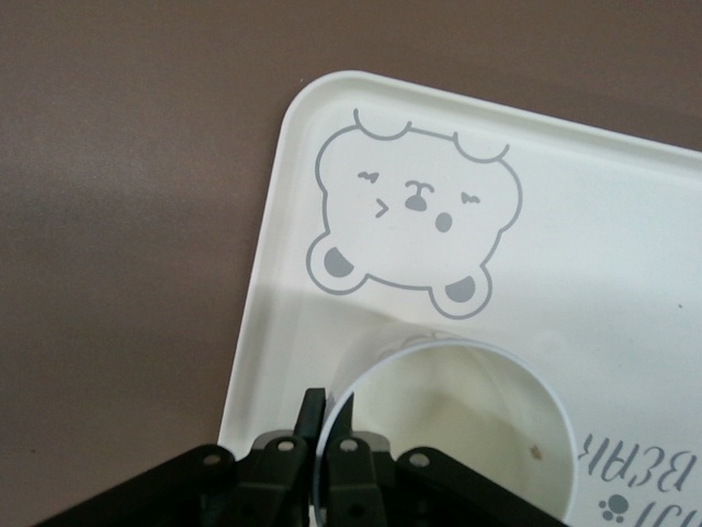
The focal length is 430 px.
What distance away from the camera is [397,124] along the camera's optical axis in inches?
8.14

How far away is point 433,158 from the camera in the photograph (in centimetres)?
20.9

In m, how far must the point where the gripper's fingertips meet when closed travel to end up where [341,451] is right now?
0.048

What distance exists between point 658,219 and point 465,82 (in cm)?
12.0

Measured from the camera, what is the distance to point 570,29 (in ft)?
0.690

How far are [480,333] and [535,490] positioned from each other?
0.083 meters

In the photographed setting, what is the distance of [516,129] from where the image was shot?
0.209 meters

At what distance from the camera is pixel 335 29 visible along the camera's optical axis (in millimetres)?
207

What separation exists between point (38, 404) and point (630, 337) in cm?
30.3

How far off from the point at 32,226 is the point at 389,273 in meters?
0.178

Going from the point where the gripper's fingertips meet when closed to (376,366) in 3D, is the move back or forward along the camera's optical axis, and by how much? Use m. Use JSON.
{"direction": "back", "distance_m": 0.031}

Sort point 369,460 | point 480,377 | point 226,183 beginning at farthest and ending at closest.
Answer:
point 226,183 > point 480,377 > point 369,460

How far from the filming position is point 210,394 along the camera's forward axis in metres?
0.215

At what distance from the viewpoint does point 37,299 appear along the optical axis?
0.209 metres

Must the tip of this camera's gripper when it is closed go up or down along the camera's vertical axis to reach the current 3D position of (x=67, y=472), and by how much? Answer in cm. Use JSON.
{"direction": "down", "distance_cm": 4.2}

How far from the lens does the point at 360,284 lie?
0.211 meters

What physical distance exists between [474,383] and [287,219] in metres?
0.116

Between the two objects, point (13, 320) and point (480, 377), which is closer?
point (480, 377)

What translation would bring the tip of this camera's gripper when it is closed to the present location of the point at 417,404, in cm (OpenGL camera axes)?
(4.0, -0.3, -3.8)

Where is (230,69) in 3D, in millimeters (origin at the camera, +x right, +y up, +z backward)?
(-60, 97, -206)

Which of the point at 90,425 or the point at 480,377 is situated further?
the point at 90,425

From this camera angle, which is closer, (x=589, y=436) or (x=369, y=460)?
(x=369, y=460)

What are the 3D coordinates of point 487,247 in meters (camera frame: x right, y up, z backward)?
(0.067, 0.010, -0.213)

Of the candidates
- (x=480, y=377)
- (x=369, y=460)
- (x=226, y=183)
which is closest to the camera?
(x=369, y=460)

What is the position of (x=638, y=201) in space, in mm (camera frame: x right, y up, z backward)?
(144, 34, -214)

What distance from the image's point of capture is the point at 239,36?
20.6 centimetres
